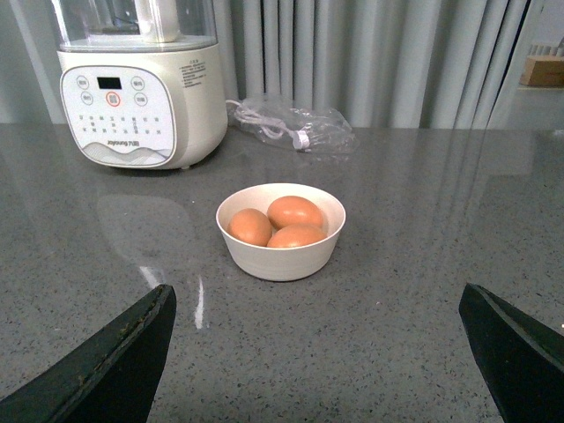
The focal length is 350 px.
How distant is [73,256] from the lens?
1.128ft

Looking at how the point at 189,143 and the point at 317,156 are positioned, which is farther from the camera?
the point at 317,156

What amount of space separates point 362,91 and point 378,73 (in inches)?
1.71

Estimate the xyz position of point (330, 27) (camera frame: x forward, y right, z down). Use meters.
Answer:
(0.623, 0.083, -0.336)

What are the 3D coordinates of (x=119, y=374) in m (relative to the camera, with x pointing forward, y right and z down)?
(0.074, -0.035, 0.034)

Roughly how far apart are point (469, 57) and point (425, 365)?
2.003 feet

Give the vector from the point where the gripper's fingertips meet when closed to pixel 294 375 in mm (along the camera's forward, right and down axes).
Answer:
(130, 0, 83)

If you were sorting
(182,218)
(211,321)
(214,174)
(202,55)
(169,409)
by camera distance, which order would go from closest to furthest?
(169,409), (211,321), (182,218), (202,55), (214,174)

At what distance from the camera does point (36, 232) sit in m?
0.380

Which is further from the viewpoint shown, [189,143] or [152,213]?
[189,143]

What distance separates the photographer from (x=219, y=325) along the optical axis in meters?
0.267

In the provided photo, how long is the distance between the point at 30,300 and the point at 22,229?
13.5cm

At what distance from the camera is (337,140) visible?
581 mm

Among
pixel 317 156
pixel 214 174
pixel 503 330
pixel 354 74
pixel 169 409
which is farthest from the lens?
pixel 354 74

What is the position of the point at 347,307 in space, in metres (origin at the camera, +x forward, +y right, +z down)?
(0.284, 0.052, 0.074)

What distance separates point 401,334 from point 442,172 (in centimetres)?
33.7

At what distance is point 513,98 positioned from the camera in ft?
2.252

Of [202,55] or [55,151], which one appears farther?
[55,151]

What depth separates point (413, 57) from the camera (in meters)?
0.653

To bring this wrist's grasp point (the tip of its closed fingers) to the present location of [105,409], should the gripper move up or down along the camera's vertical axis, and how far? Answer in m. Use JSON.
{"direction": "down", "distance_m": 0.017}

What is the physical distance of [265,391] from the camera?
0.220 metres

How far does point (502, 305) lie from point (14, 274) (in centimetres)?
38.2

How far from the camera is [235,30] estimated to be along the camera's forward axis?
2.128 ft

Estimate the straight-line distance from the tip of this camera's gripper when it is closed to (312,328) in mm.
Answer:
177

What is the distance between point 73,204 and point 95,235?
0.091 metres

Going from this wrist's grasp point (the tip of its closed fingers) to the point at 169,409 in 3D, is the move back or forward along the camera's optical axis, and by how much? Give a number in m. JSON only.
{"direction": "forward", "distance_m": 0.111}

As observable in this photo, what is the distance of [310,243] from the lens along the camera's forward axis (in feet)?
0.954
